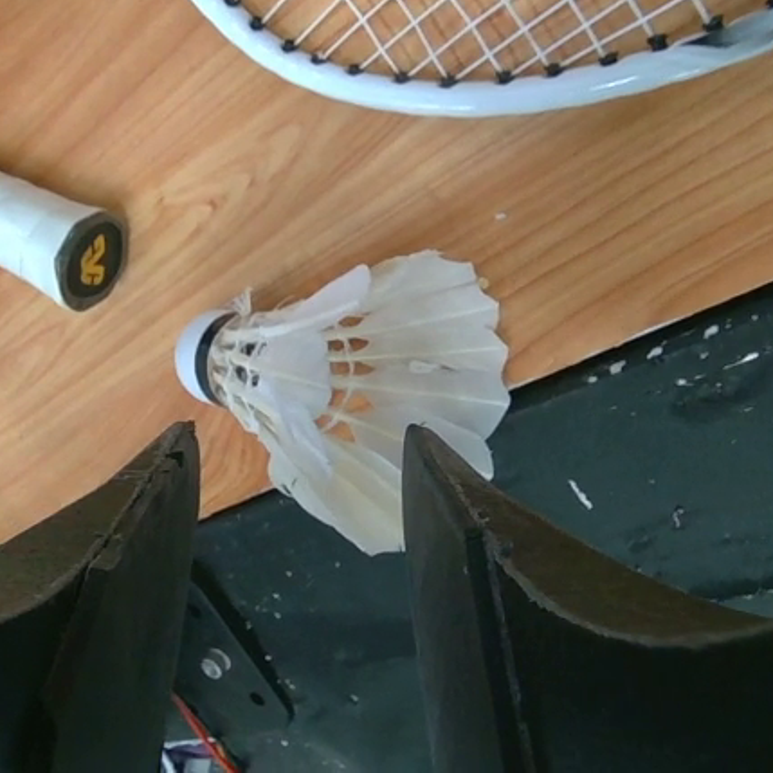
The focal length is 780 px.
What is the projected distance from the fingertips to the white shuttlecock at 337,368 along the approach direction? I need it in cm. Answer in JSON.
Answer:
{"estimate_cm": 2.6}
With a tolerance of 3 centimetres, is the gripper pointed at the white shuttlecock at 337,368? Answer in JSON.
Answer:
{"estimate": true}
